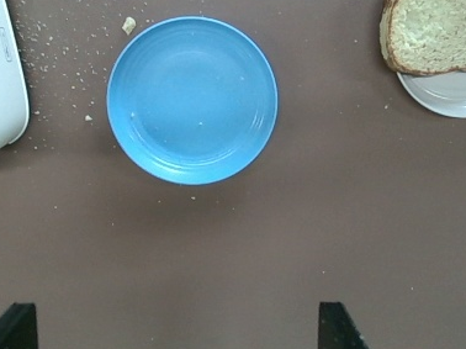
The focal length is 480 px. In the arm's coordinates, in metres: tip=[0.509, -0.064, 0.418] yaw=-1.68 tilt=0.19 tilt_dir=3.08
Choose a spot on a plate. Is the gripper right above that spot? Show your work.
Plate: pixel (190, 86)
Spot straight below the gripper: (197, 88)
Error right in the image: about -0.008 m
Error up in the image: about 0.002 m
Image right, in the arm's axes = (cos(yaw), sin(yaw)) = (cos(-1.68), sin(-1.68)) = (-0.109, -0.994)
Image up, in the arm's axes = (-sin(yaw), cos(yaw)) = (0.994, -0.109)
Move = error right * image right + error up * image up = -0.008 * (-0.109, -0.994) + 0.002 * (0.994, -0.109) = (0.003, 0.008) m
Goal = tip + move = (0.509, -0.064) + (0.003, 0.008) = (0.512, -0.056) m
Length of the move = sqrt(0.003^2 + 0.008^2) = 0.009 m
Lined up (within 0.02 m)? 0.009 < 0.02, so yes
